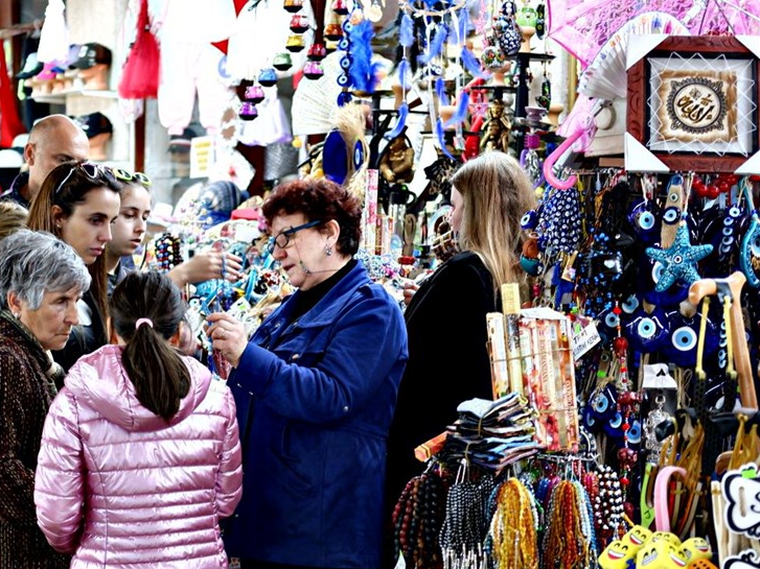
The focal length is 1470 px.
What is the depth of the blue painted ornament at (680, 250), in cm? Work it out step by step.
Opposite edges: (655, 291), (711, 244)
Real size: about 16.0 cm
Apparent size = sqrt((711 - 655)^2 + (291 - 244)^2) = 73 px
Depth = focal length * real size / apparent size = 1470 * 16.0 / 73 = 322.2 cm
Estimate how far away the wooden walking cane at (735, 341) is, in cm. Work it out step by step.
Opposite edges: (731, 273), (744, 408)
Real size: about 23.2 cm
Apparent size = sqrt((744 - 731)^2 + (408 - 273)^2) = 136 px
Depth = focal length * real size / apparent size = 1470 * 23.2 / 136 = 250.8 cm
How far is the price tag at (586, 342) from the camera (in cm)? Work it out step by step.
Opposite edges: (576, 321), (576, 360)
Real size: about 8.5 cm
Apparent size = 360 - 321 = 39 px
Depth = focal length * real size / apparent size = 1470 * 8.5 / 39 = 320.4 cm
